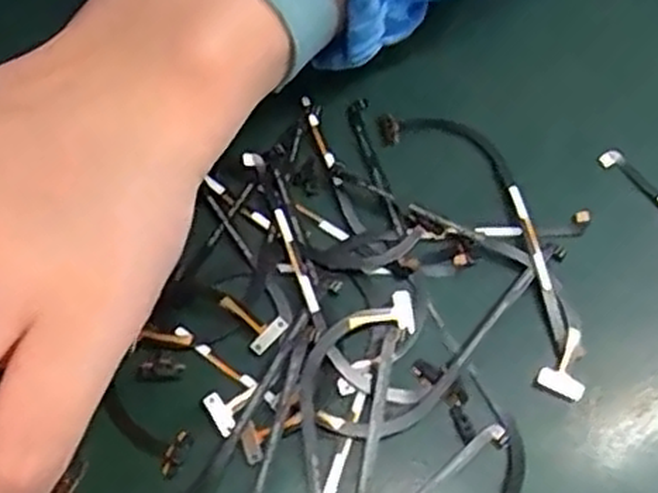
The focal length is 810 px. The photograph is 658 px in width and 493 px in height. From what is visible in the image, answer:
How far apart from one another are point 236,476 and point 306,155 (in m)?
0.091

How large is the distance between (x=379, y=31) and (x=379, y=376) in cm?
9.4

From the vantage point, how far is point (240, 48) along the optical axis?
186 mm

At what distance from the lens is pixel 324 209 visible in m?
0.225

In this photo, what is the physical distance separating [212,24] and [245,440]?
9.9 cm

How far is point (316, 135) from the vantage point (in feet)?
0.762

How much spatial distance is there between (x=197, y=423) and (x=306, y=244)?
0.055 meters

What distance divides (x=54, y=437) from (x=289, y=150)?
11.7cm

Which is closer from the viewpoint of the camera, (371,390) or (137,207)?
(137,207)

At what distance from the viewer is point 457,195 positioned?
228 millimetres

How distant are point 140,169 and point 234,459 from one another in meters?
0.075

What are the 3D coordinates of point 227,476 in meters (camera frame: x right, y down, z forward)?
(-0.024, 0.055, 0.194)

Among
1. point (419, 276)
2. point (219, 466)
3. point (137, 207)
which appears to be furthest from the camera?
point (419, 276)

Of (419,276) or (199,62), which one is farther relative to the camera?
(419,276)

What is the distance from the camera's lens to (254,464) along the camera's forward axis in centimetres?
19.4

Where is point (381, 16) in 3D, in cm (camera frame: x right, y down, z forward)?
(1.4, -6.2, 21.8)

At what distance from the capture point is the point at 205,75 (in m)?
0.180

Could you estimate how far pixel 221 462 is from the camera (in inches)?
7.67

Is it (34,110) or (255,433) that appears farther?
(255,433)

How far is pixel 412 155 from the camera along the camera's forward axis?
0.763 feet

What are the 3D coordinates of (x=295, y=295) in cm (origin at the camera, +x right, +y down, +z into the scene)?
(-0.9, 1.3, 21.3)

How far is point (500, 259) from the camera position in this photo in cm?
21.8

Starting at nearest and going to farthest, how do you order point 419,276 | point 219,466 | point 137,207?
1. point 137,207
2. point 219,466
3. point 419,276
